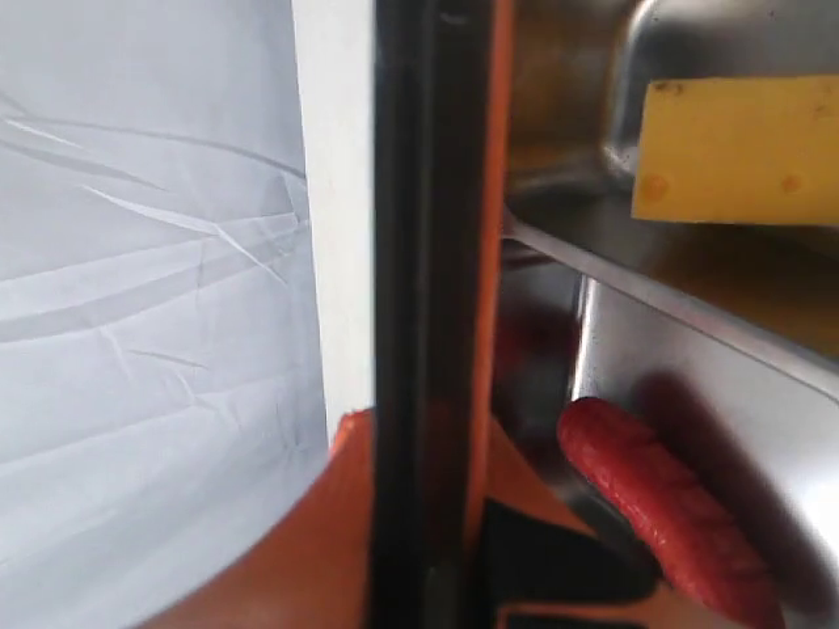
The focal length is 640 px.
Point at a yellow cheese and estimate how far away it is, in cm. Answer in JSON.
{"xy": [736, 150], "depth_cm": 14.7}
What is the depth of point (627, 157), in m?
0.21
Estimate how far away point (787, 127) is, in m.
0.14
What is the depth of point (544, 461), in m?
0.26
